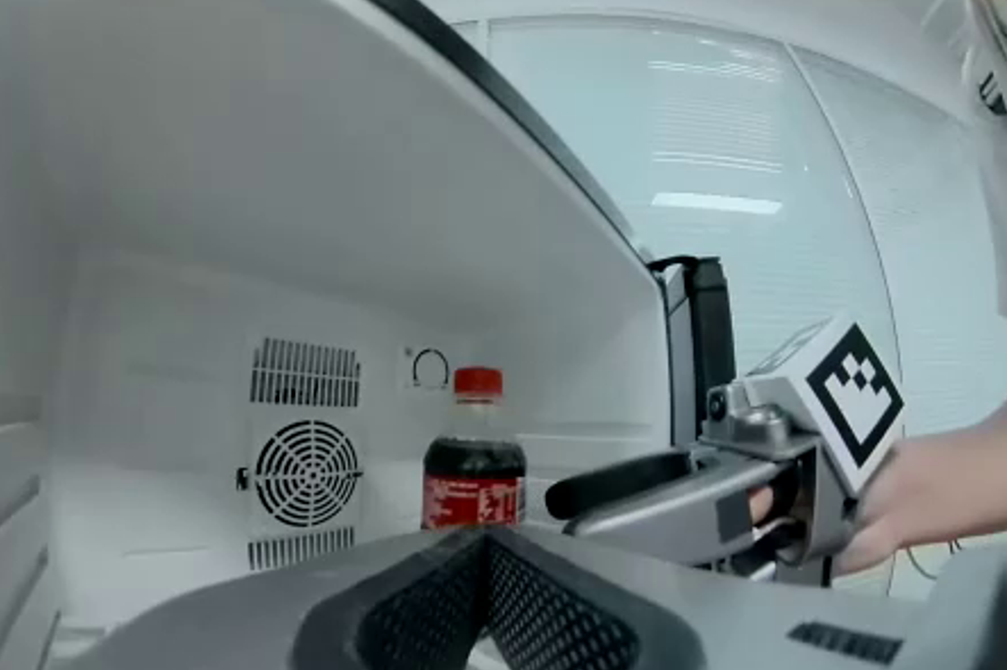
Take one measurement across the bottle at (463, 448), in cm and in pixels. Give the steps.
Physical size ≈ 5.2 cm
Edges: (428, 448), (519, 448)
Size in pixels = 519 − 428 = 91 px
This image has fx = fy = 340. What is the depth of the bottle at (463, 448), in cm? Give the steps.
Distance from the camera = focal length × physical size / size in pixels = 340 × 5.2 / 91 = 19.4 cm
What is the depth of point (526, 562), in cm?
8.4
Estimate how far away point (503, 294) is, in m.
0.258
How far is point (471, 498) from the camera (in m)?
0.180
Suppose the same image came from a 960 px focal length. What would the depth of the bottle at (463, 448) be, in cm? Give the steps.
Distance from the camera = focal length × physical size / size in pixels = 960 × 5.2 / 91 = 54.9 cm
